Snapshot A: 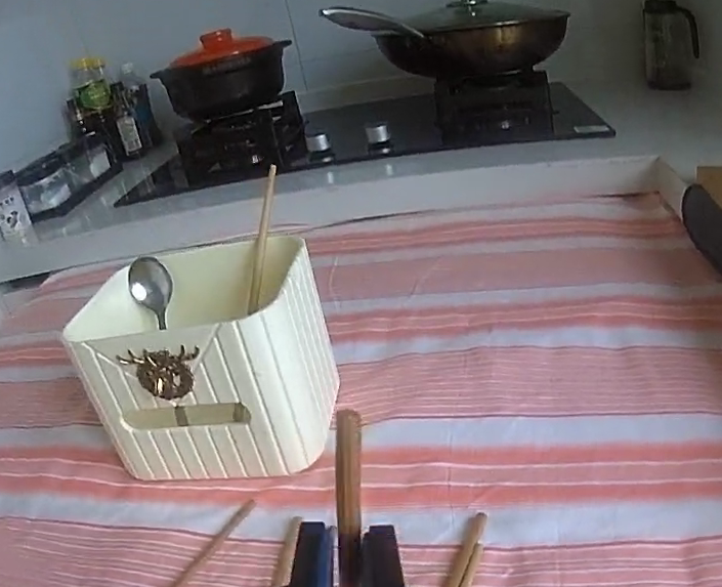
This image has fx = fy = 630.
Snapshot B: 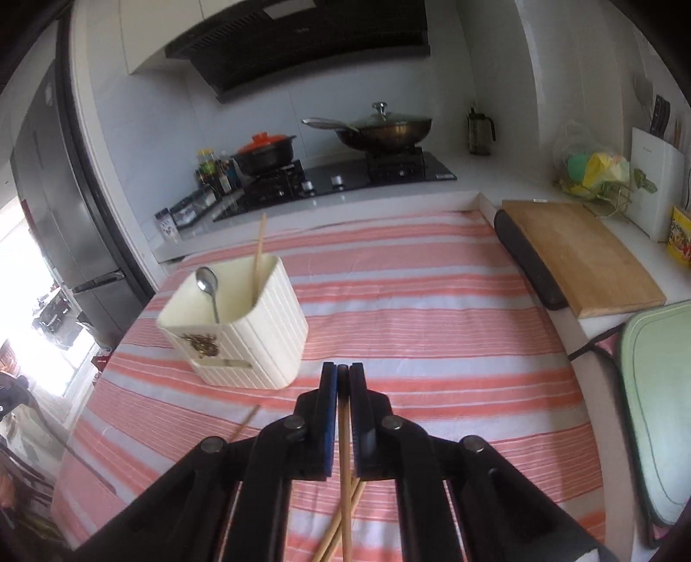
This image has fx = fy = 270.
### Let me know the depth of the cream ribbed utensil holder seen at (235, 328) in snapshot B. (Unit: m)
Looks like 0.25 metres.

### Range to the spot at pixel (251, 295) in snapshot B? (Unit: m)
Depth: 0.37 metres.

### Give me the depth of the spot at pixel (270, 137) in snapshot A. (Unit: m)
I'd estimate 1.03 metres.

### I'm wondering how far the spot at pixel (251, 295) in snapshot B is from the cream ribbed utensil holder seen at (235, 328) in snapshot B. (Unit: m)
My estimate is 0.13 metres.

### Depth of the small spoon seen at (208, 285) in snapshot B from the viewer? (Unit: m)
Maybe 0.36 metres.

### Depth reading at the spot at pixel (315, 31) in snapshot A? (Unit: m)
About 1.24 metres.

